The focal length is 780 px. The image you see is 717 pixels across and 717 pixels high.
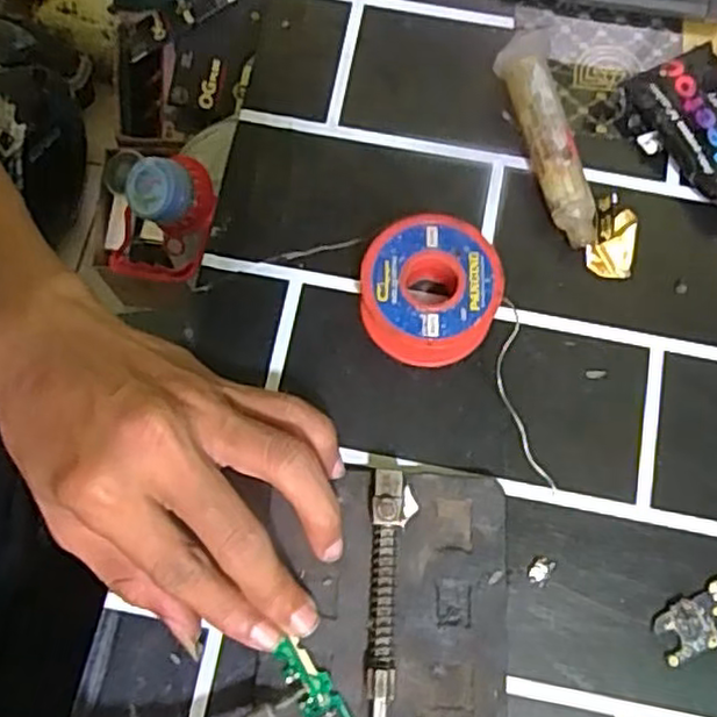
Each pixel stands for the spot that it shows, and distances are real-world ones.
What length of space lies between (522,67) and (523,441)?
155 mm

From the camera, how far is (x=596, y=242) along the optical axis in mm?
324

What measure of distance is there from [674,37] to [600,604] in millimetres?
256

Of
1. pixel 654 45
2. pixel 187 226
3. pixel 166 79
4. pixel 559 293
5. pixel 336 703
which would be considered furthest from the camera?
pixel 166 79

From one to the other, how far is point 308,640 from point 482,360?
12.8 centimetres

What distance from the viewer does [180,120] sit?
1.07 meters

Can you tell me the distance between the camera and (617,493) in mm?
303

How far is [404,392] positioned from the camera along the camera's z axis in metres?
0.32

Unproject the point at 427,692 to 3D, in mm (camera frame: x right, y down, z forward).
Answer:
(24, 118, 275)

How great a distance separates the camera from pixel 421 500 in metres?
0.29

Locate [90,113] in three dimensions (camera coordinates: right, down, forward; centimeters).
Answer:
(-41.7, -38.1, 121.1)

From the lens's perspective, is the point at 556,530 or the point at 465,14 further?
the point at 465,14

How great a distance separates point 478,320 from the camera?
0.970 ft

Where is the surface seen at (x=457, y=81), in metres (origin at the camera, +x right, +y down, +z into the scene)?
(0.045, -0.125, 0.353)

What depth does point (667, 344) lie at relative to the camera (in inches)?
12.62

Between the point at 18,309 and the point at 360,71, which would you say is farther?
the point at 360,71

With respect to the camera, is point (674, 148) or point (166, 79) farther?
point (166, 79)

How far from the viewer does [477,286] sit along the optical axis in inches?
11.73

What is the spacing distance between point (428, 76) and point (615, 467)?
0.19 metres

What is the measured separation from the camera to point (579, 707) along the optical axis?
0.927 ft

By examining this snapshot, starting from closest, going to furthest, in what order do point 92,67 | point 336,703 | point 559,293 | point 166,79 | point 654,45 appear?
point 336,703 < point 559,293 < point 654,45 < point 166,79 < point 92,67

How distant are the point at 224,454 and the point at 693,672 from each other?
18.7 cm

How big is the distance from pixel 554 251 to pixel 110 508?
206 mm
